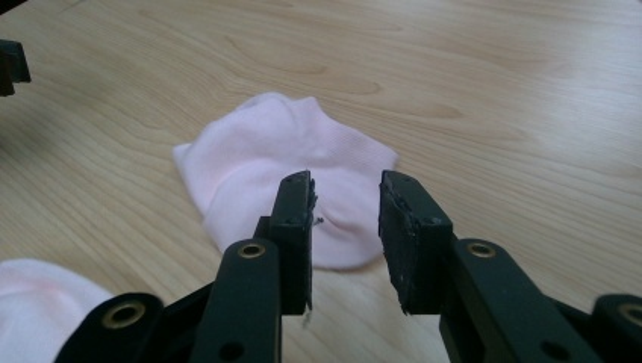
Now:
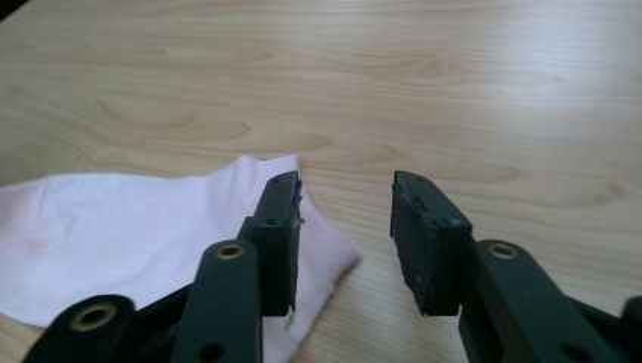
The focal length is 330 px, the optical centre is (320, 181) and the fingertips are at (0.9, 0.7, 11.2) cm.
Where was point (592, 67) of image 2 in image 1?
out of view
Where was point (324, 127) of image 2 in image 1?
[455, 102]
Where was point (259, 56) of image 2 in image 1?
[389, 28]
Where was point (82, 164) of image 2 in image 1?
[216, 89]
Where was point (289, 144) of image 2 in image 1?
[422, 109]
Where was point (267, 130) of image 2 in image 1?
[399, 94]
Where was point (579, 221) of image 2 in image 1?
out of view
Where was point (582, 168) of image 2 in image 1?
out of view
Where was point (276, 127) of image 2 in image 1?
[408, 93]
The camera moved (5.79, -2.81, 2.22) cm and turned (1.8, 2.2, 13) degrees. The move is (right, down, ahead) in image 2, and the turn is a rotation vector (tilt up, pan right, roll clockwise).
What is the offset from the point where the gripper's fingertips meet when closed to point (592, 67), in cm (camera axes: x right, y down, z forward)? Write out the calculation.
Match in image 1: out of view, so can't triangulate
Estimated depth ≈ 15.3 cm
Right of the camera ≈ 12.8 cm
Down from the camera ≈ -5.3 cm
Offset = (right, down, depth) - fingertips = (12.8, -5.3, 15.3) - (0.9, 0.7, 11.2) = (11.9, -6.0, 4.1) cm
Would the fingertips close on that exact spot? no
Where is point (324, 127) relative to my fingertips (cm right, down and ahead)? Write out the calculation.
Match in image 1: (455, 102)
Lens distortion: small
Without the rotation = (455, 102) rotated by (-1.8, -2.2, -13) degrees = (420, 88)
Parallax in x = 420 - 324 = 96 px
Pixels from centre = 420 - 320 = 100 px
Depth = (focal length · move right - pixels from centre · move ahead) / parallax = (330 · 5.79 - 100 · 2.22) / 96 = (1910.7 - 222) / 96 = 1688.7 / 96 = 17.6 cm
Right of the camera = (x - centre x) · depth / focal length = (324 - 320) · 17.6 / 330 = 0.2 cm
Down from the camera = (y - centre y) · depth / focal length = (127 - 181) · 17.6 / 330 = -2.9 cm
Offset = (right, down, depth) - fingertips = (0.2, -2.9, 17.6) - (0.9, 0.7, 11.2) = (-0.7, -3.6, 6.4) cm
Would the fingertips close on that exact spot? no
